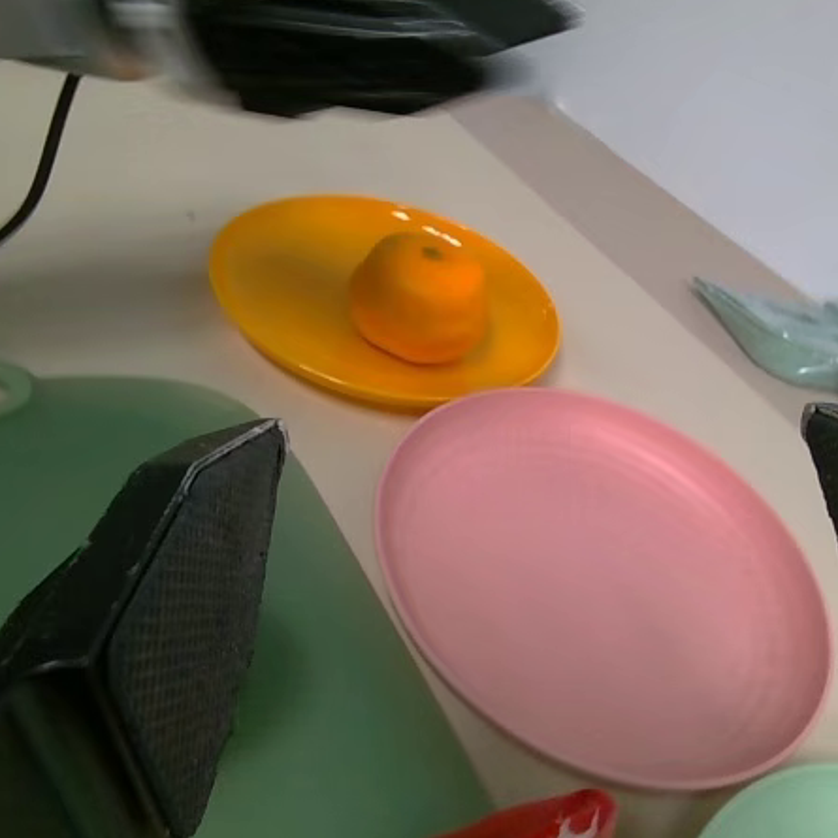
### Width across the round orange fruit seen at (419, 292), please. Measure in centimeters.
7.4 cm

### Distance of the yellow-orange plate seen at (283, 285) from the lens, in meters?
0.414 m

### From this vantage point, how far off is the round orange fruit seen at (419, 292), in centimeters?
37.4 cm

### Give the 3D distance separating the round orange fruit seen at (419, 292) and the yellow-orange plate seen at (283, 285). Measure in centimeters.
8.8 cm

